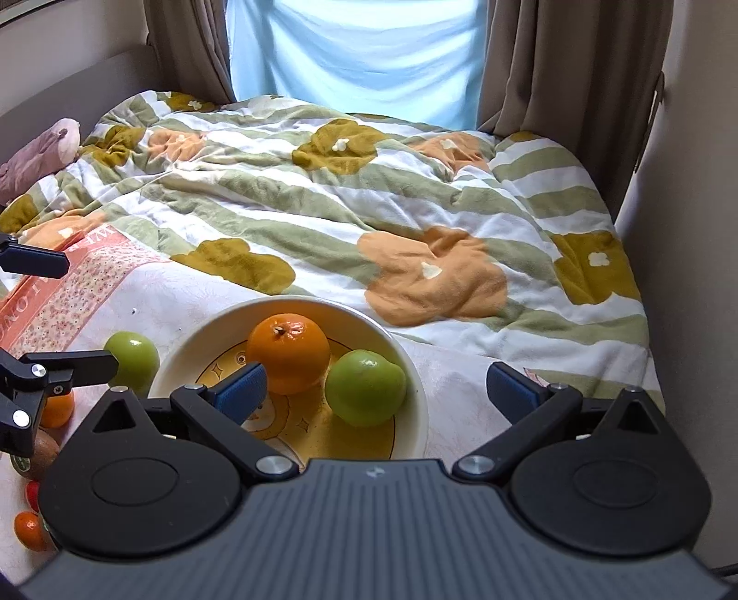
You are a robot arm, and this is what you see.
**What depth would a depth sensor at the camera report for point [550, 429]?**
6.8 centimetres.

**What depth would a depth sensor at the camera report for point [291, 51]?**
124.8 centimetres.

**What depth would a depth sensor at the camera report for point [464, 46]?**
105.9 centimetres.

**What depth would a depth sensor at the camera report for point [519, 111]?**
90.3 centimetres.

